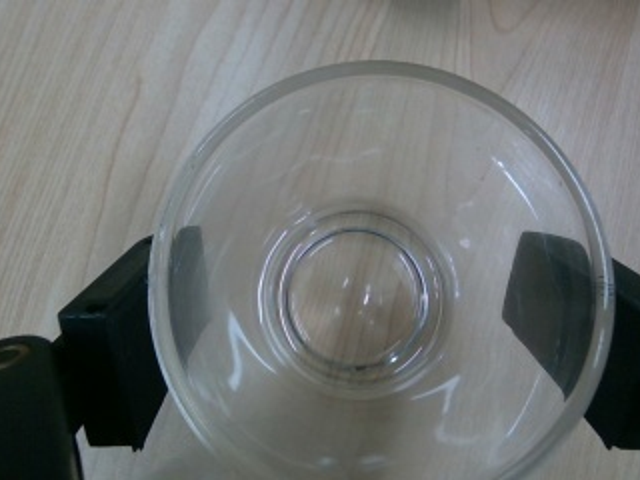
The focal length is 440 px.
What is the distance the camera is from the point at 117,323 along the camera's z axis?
2.64 inches

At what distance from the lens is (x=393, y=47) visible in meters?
0.17

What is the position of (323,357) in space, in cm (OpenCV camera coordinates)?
(0.1, 3.7, 13.6)

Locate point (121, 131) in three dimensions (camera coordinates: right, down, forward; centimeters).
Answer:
(-7.6, -4.2, 16.5)

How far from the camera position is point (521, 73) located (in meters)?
0.16

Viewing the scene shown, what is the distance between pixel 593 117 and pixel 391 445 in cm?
13.5

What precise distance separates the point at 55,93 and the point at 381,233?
0.453ft

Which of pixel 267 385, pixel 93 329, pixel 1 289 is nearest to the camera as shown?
pixel 93 329

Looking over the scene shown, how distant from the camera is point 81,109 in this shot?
0.550 ft

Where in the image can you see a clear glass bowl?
(365, 131)

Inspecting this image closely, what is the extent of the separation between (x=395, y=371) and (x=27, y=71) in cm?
18.1

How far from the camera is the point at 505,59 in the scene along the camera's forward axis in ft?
0.54

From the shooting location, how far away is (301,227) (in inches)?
5.60

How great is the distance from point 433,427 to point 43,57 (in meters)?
0.20

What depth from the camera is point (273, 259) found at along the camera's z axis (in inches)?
5.52

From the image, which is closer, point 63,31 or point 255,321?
point 255,321

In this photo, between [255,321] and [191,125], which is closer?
[255,321]

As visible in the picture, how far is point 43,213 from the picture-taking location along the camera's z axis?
161 mm
